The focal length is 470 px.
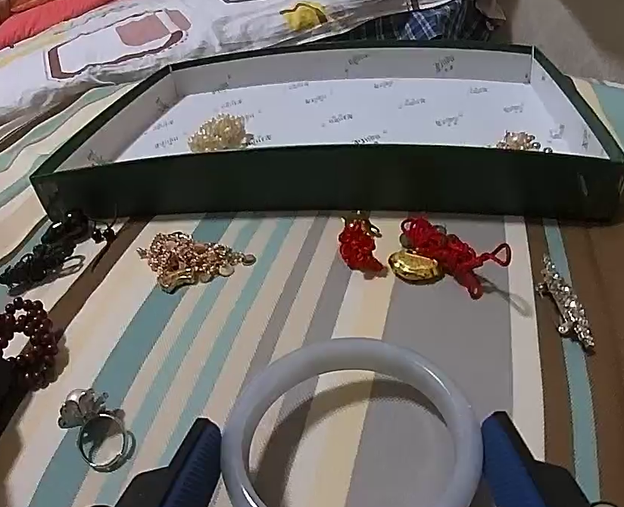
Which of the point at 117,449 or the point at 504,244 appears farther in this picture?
the point at 504,244

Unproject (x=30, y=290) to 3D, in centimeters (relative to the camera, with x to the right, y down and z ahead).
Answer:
(-15.0, 1.5, 21.4)

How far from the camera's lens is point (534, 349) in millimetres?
146

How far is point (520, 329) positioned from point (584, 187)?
8.7 centimetres

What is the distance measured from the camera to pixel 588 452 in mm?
111

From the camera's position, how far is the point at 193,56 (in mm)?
701

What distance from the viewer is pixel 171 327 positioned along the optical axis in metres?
0.178

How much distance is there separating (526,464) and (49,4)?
8.022ft

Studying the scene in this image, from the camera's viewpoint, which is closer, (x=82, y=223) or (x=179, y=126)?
(x=82, y=223)

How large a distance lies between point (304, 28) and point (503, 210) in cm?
68.1

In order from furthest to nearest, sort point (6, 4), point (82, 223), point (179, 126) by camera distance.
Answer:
1. point (6, 4)
2. point (179, 126)
3. point (82, 223)

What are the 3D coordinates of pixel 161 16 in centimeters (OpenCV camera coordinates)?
(-29.1, -45.9, 77.3)

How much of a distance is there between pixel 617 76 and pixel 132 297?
3.034ft

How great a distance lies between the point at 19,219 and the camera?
0.285 meters

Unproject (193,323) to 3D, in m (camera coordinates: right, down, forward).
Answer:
(-0.047, 0.027, 0.178)

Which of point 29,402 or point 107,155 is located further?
point 107,155

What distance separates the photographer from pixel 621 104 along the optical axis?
0.306 metres

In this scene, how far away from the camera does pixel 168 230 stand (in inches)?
9.25

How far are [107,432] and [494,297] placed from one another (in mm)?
151

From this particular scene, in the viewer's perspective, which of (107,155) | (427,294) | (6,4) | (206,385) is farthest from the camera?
(6,4)

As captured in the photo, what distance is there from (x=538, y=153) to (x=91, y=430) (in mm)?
213

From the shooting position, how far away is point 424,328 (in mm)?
161

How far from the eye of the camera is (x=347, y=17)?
78.6cm
